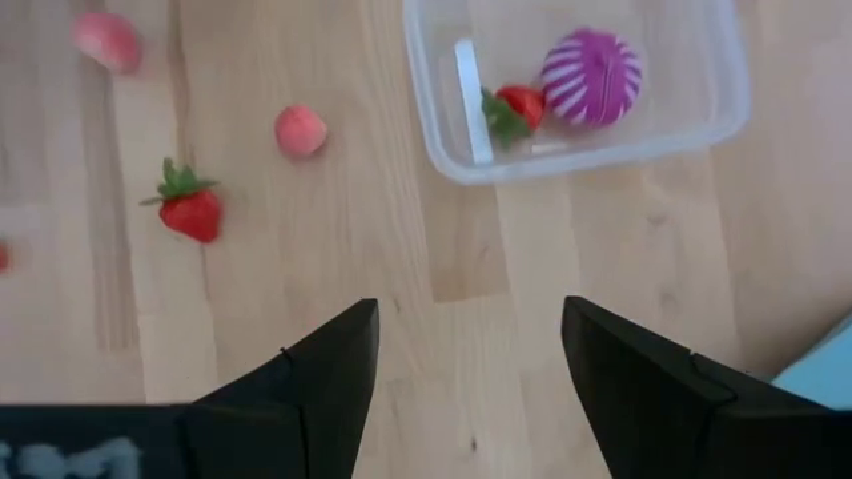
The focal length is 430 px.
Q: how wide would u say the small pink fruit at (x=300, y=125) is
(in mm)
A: I'd say 29 mm.
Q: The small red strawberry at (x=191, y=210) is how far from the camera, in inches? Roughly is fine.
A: Roughly 10 in.
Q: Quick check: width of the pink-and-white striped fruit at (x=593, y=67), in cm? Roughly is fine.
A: 5 cm or so.
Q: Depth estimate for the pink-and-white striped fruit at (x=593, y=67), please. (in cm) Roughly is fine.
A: Depth: 23 cm.
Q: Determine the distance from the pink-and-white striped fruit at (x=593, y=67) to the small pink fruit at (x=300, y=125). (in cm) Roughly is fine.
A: Somewhere around 17 cm.
